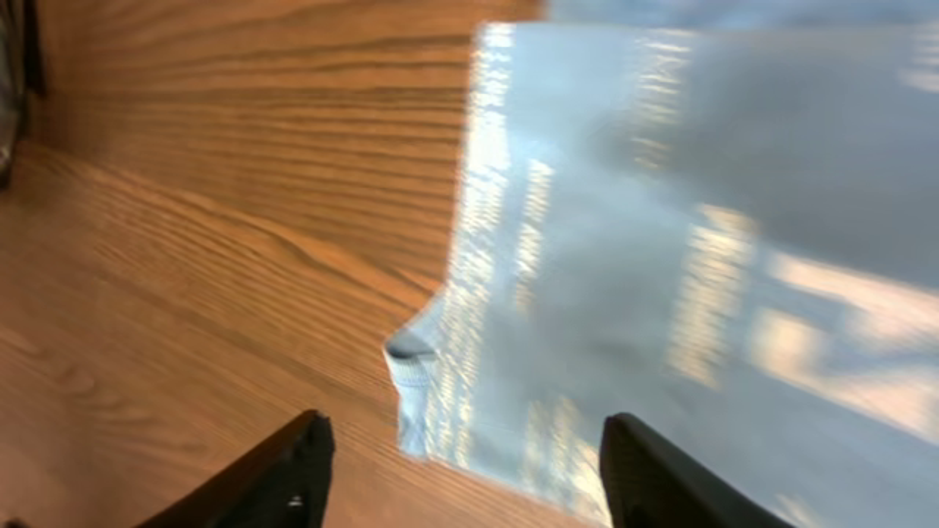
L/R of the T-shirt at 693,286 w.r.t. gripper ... Right.
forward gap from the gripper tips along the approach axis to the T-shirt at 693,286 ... 8 centimetres.
